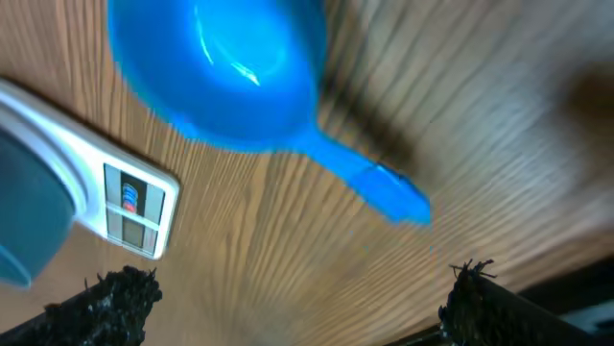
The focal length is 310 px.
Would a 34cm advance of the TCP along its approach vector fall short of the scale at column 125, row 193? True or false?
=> False
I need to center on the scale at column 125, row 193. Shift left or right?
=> Left.
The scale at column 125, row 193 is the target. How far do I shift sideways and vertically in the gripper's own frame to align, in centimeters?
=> The gripper should go 16cm to the left and 6cm down.
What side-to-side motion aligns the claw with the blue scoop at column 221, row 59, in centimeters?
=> My estimate is 4cm to the left.
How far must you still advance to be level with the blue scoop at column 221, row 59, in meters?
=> 0.10m.
